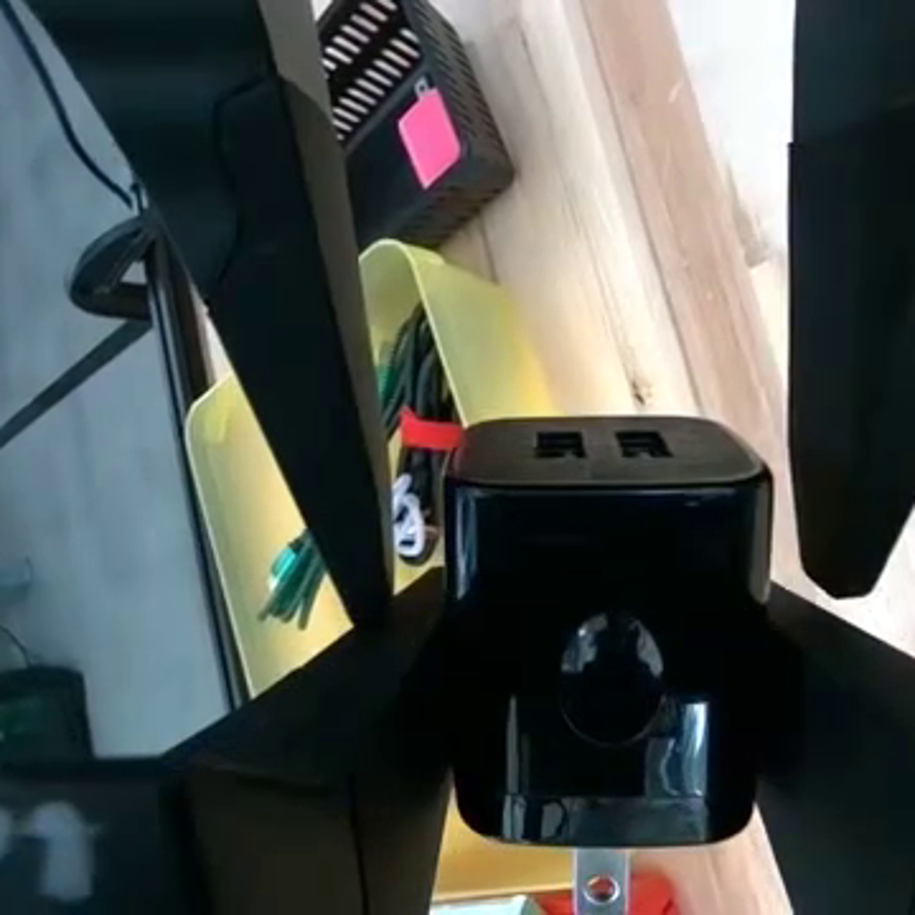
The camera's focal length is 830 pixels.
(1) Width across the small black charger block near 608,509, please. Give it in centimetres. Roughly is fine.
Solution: Approximately 3 centimetres.
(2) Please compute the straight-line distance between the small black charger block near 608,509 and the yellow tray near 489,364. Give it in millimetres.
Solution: Approximately 267 millimetres.
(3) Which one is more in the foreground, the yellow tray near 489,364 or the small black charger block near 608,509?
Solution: The small black charger block.
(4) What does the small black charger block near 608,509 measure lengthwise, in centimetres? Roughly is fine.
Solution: Approximately 4 centimetres.
